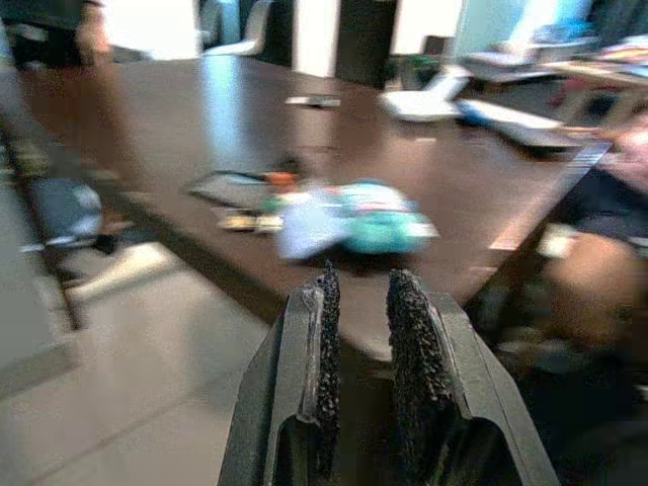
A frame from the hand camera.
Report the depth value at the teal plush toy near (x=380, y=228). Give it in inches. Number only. 12.9
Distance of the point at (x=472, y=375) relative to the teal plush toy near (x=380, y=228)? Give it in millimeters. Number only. 258
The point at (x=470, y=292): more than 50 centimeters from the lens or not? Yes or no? no
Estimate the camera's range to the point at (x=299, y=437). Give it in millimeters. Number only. 64
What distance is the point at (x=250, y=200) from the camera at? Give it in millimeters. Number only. 405
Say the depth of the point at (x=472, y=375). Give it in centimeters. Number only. 7.1
